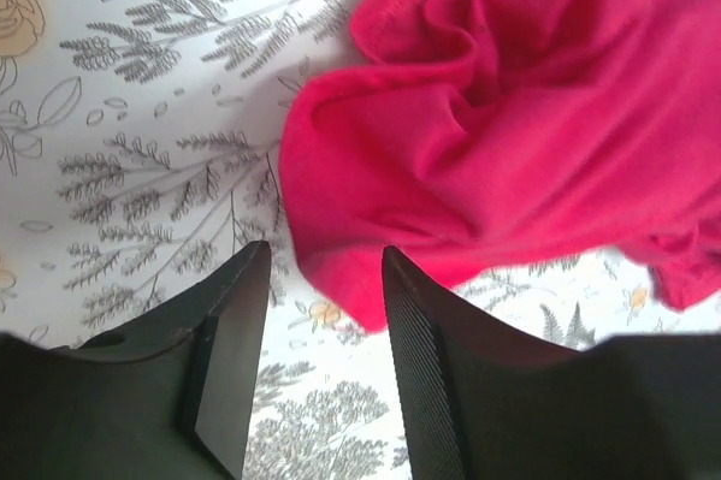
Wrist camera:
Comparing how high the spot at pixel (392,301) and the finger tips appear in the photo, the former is lower.
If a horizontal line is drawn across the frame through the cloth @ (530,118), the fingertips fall below it.
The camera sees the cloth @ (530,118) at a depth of 142 mm.
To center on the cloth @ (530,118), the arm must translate right.
